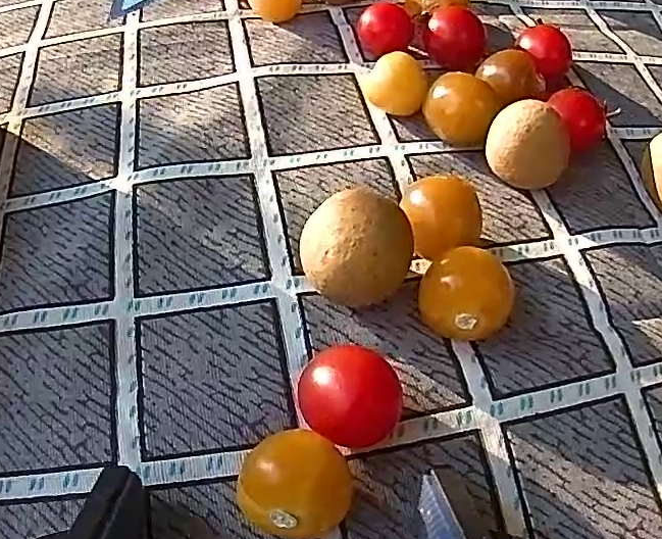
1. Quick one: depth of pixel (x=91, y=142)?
~18.2 cm.
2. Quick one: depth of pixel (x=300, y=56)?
~21.0 cm.
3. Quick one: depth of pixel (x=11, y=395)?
~13.1 cm.
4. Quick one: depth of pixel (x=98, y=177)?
~17.4 cm.
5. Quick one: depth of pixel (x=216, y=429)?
~13.0 cm.
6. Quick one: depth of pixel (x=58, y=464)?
~12.2 cm.
